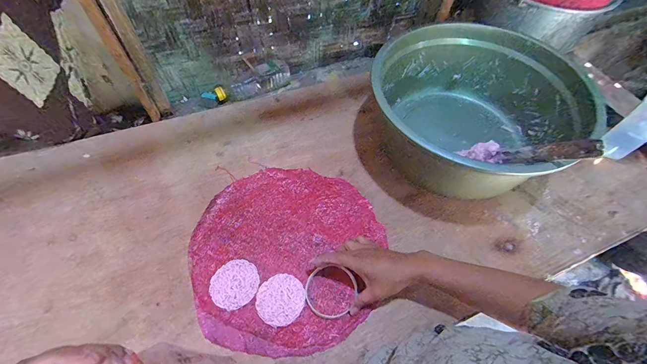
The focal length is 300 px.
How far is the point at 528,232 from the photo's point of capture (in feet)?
1.96

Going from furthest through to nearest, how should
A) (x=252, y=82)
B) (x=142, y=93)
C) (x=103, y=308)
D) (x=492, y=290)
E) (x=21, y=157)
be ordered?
(x=252, y=82), (x=142, y=93), (x=21, y=157), (x=103, y=308), (x=492, y=290)

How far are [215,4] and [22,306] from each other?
2.359ft

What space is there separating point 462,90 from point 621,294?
1.35 m

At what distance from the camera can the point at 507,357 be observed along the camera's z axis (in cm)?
28.4

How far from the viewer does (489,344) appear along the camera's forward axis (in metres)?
0.31

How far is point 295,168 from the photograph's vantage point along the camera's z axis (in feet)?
2.18

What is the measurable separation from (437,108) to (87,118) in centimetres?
82.2

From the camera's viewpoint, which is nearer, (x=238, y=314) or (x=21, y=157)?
(x=238, y=314)

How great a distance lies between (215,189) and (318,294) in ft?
0.98

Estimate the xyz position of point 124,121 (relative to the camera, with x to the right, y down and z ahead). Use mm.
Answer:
(-524, -159, 794)

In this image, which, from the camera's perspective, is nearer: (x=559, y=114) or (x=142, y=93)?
(x=559, y=114)

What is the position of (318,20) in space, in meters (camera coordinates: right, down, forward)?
(-0.015, -0.467, 0.871)

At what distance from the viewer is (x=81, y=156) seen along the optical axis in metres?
0.65

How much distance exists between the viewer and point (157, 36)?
0.74 metres

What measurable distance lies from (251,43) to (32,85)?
48.9cm

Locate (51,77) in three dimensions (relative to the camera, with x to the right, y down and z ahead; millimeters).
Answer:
(-519, -200, 575)

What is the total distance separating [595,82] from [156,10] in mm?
1203

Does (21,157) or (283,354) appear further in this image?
(21,157)

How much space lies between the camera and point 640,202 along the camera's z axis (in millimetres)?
631

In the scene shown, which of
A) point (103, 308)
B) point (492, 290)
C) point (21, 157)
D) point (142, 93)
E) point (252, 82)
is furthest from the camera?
point (252, 82)

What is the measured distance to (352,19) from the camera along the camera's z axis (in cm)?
91.3

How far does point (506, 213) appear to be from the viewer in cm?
61.8
